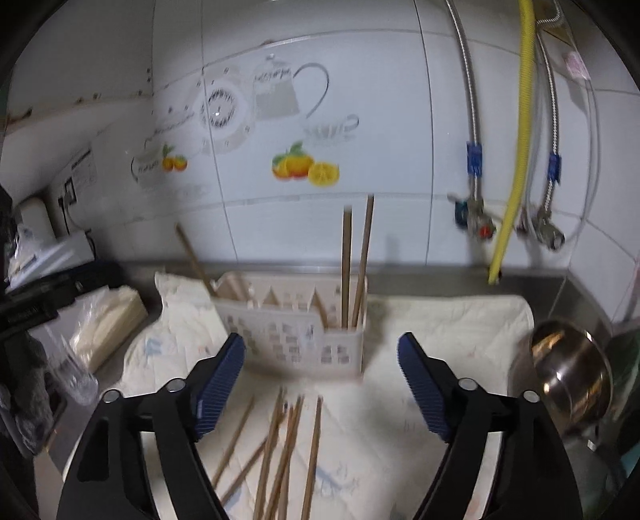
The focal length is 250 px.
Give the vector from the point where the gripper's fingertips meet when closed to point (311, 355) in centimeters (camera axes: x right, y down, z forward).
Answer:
(-1.1, 6.9, 17.0)

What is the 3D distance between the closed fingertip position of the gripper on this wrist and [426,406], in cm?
6.7

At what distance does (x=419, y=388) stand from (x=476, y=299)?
336 mm

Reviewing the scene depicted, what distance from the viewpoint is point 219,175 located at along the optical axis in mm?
357

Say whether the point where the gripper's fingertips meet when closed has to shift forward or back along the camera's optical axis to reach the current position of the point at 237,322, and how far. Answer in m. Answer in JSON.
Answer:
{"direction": "forward", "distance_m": 0.165}

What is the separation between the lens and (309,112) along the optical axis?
11.15 inches

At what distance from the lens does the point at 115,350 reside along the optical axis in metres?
0.399

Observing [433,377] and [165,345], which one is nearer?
[433,377]

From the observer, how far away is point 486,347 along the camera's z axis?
328 millimetres

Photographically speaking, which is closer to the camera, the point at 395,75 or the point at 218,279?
the point at 395,75

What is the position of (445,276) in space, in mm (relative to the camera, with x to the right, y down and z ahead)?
(195, 7, 348)

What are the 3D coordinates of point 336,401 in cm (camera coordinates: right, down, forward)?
(2.3, 17.4, 30.1)

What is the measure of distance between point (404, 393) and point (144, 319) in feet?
1.939

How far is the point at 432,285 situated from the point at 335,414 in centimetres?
23.9

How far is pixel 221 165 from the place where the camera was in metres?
0.347

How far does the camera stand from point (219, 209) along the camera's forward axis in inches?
15.40

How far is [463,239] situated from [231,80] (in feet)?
1.409

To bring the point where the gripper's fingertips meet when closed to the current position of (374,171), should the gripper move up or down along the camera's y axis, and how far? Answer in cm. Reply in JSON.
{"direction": "up", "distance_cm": 17.5}

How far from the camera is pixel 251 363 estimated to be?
0.345 metres

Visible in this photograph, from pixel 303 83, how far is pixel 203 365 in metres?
0.342

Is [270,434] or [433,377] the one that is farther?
[270,434]

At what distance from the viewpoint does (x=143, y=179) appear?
0.383m

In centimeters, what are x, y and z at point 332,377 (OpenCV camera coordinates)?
(1.9, 14.6, 32.1)

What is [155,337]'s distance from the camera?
1.316 feet

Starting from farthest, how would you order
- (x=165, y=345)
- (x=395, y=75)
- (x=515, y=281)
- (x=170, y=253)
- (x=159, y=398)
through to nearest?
(x=170, y=253) → (x=165, y=345) → (x=515, y=281) → (x=395, y=75) → (x=159, y=398)

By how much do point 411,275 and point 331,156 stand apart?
0.695ft

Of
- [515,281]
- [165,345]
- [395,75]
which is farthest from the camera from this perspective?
[165,345]
